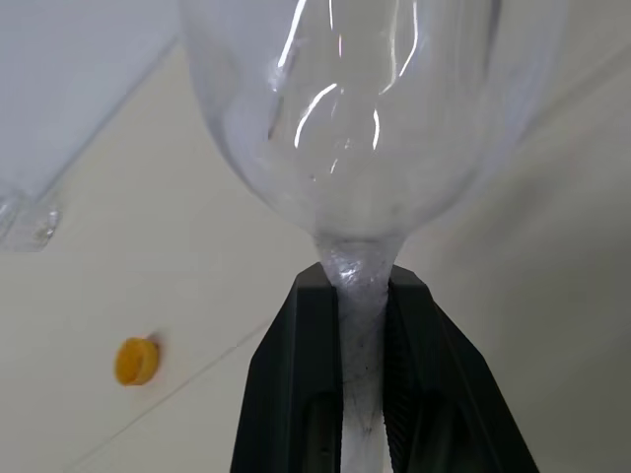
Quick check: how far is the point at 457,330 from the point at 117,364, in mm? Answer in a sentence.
The point at 117,364 lies at a distance from the point at 457,330 of about 262 millimetres.

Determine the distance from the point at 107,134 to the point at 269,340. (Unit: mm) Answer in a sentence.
The real-world distance between the point at 107,134 and the point at 269,340 is approximately 496 millimetres.

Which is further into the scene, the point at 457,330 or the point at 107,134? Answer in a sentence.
For the point at 457,330 versus the point at 107,134, the deeper object is the point at 107,134.

